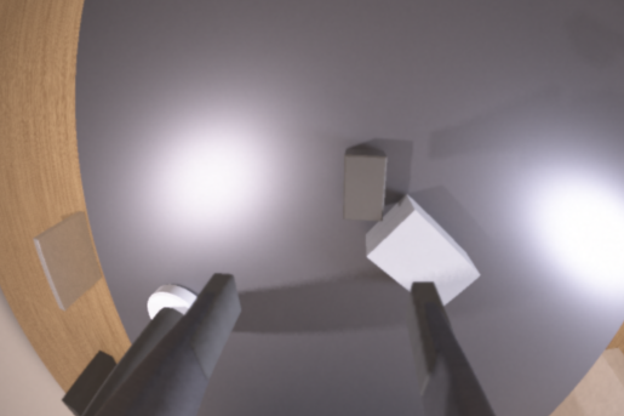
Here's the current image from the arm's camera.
| vertical aim offset for the block located at (364, 184), gripper frame | up by 0.6 inches |
| hand lateral shift for the block located at (364, 184) | right by 0.8 inches |
| forward reach from fingertips to the block located at (419, 251) | 4.3 inches |
| the block located at (419, 251) left/right of gripper | right |
